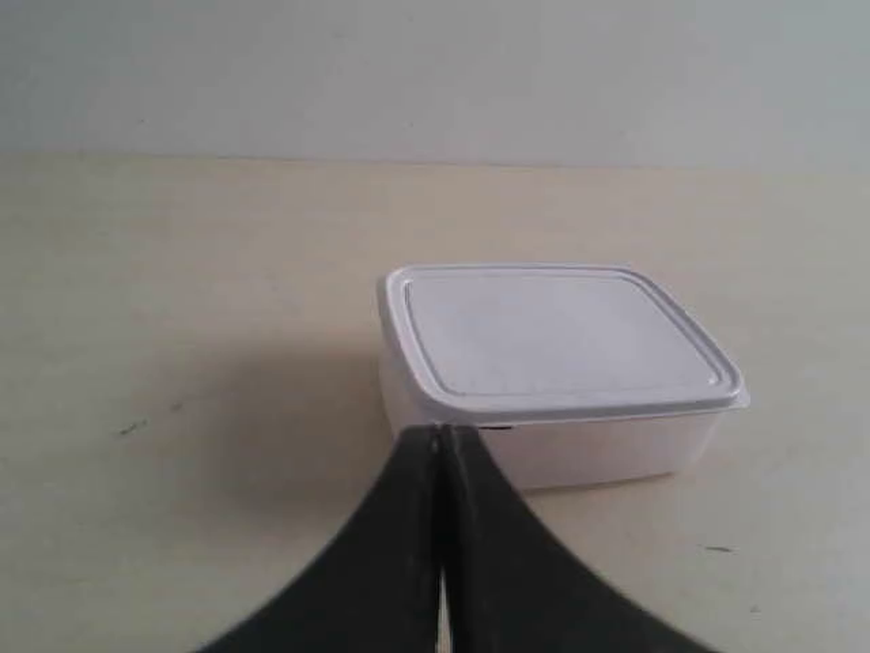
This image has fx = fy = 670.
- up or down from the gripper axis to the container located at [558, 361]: down
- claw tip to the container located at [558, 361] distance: 236 mm
